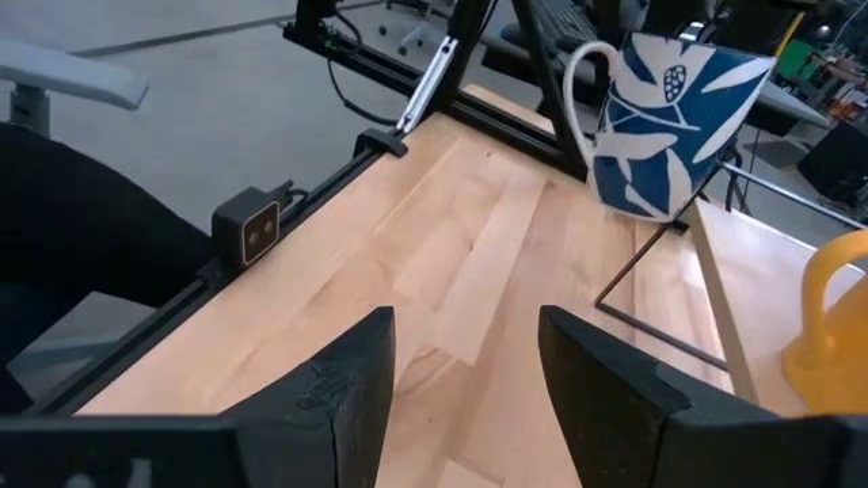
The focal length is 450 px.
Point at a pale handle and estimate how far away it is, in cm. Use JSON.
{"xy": [610, 49], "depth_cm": 28.9}
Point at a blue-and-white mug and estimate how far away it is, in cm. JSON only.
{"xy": [685, 87], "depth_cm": 24.6}
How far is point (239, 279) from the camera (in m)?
0.343
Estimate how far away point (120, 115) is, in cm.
170.9
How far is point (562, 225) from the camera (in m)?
0.554
